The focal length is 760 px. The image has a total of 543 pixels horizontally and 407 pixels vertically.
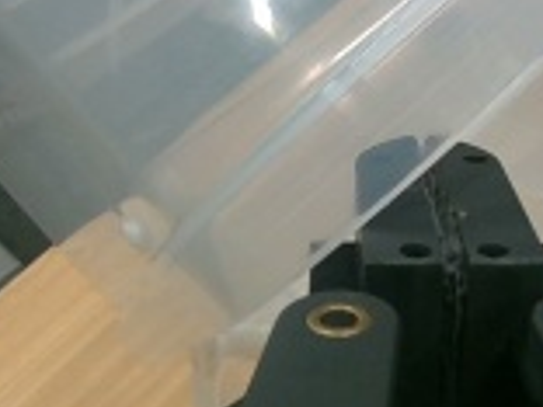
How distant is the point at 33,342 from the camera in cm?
40.9

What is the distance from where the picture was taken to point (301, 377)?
0.070 metres

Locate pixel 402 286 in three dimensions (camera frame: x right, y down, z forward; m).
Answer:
(0.015, 0.010, 0.087)

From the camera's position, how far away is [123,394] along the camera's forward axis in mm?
367

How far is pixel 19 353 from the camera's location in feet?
1.334

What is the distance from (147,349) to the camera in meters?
0.380

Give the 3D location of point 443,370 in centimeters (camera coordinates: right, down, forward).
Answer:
(2.1, 2.0, 9.0)

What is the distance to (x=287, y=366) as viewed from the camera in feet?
0.236

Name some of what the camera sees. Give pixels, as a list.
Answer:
- tilted lid (294, 5)

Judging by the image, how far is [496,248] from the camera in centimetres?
8.9

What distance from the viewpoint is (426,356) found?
0.289ft
